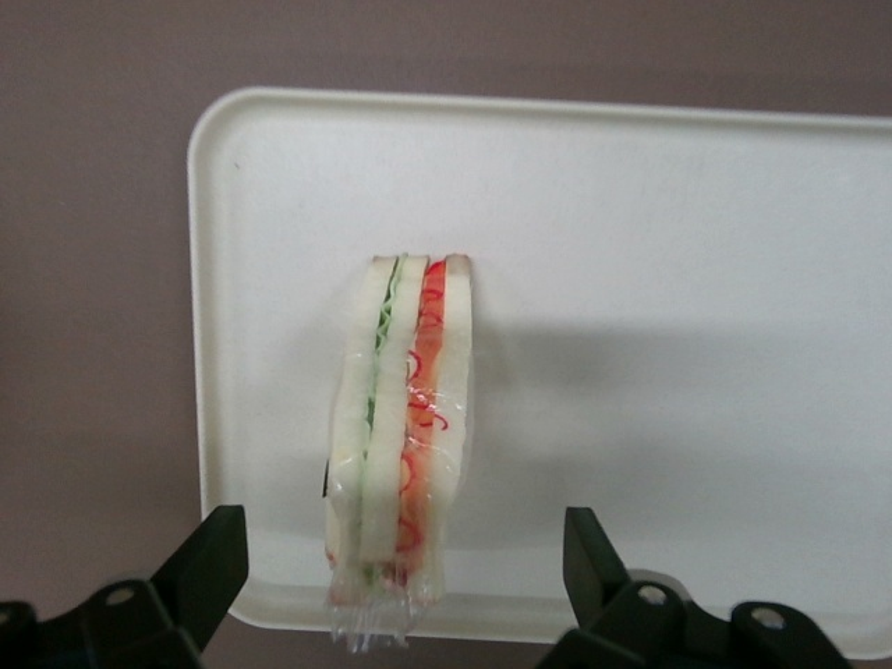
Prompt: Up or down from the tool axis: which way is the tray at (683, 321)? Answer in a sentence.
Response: In the gripper's own frame, the vertical direction toward the tray at (683, 321) is up.

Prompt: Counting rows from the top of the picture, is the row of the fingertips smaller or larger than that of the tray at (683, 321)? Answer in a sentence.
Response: The row number is larger for the fingertips.

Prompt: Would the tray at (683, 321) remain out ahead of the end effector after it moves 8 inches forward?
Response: nope

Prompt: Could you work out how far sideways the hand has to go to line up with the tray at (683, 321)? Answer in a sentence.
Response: In the left-right direction, the tray at (683, 321) is displaced from the claw by 12.5 centimeters right.

